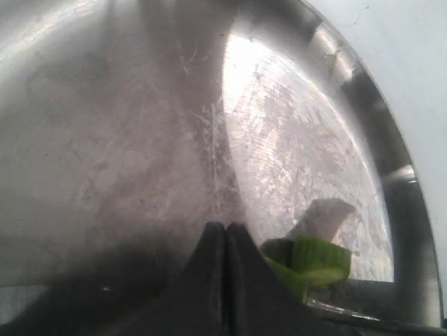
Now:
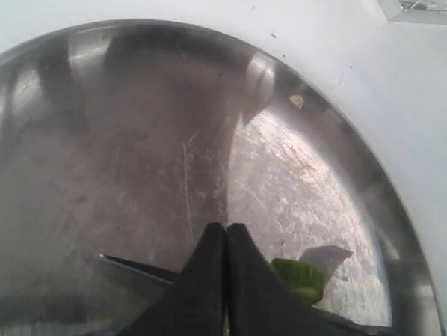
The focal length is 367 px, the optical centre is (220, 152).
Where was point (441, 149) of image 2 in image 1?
[438, 96]
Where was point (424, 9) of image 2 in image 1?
out of view
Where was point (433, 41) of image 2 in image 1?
out of view
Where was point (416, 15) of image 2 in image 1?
out of view
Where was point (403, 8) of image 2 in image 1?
out of view
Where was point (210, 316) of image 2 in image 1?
on the gripper
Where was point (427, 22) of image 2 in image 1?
out of view
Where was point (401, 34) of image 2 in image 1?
out of view
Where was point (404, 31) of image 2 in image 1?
out of view
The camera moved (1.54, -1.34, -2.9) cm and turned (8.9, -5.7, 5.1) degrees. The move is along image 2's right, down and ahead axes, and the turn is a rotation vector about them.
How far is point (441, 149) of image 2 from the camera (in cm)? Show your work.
Same point in image 1: (438, 96)
Lens distortion: small
Corrected for the turn = (438, 96) rotated by (-8.9, 5.7, -5.1) degrees = (483, 130)
Parallax in x = 483 - 441 = 42 px
Pixels from centre = 483 - 220 = 263 px
Depth = (focal length * move right - pixels from centre * move ahead) / parallax = (367 * 1.54 - 263 * (-2.9)) / 42 = (565.18 - (-762.7)) / 42 = 1327.88 / 42 = 31.6 cm
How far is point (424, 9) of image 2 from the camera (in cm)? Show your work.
Same point in image 1: out of view, so can't triangulate
Estimated depth ≈ 38.5 cm
